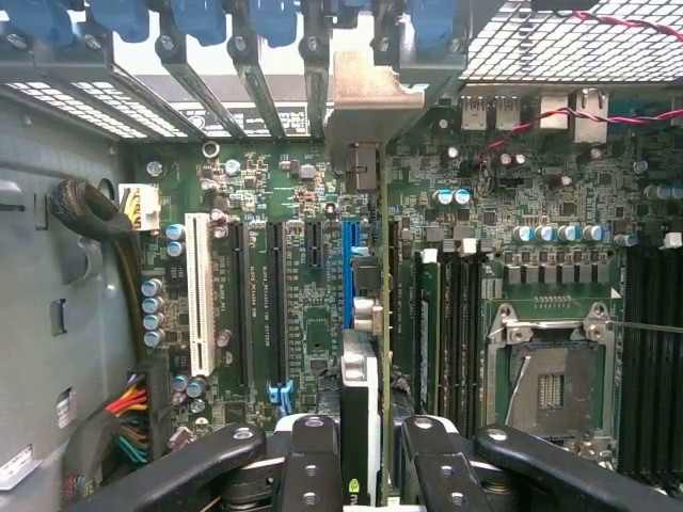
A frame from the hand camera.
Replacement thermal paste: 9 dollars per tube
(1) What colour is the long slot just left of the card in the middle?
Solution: Blue
(2) From the surface at (70, 84), how far is the point near (311, 300) (meters)? A rough figure will do.
Solution: 0.15
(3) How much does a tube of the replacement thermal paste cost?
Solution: 9 dollars
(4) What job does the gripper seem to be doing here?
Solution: Inserting or removing a computer card
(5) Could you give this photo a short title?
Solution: Gripper inside an open computer case
